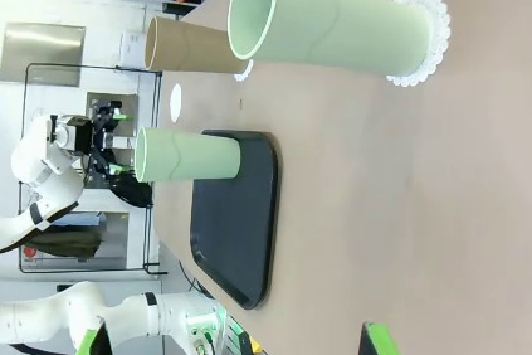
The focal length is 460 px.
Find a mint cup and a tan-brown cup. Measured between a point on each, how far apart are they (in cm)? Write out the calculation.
Mint cup: pixel (294, 14), depth ≈ 29.5 cm
Tan-brown cup: pixel (177, 45), depth ≈ 64.8 cm
Gap across the image ≈ 16.1 cm
Depth gap = 64.8 - 29.5 = 35.3 cm
Distance = √(gap across the image² + depth gap²) = √(16.1² + 35.3²) = 38.8 cm
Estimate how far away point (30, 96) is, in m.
4.009
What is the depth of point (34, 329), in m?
1.071
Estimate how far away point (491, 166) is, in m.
0.301
